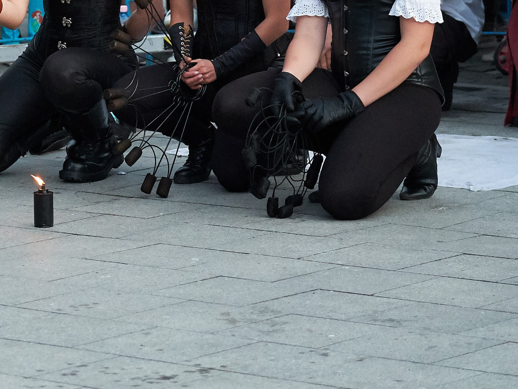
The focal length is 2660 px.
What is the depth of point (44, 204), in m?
7.280
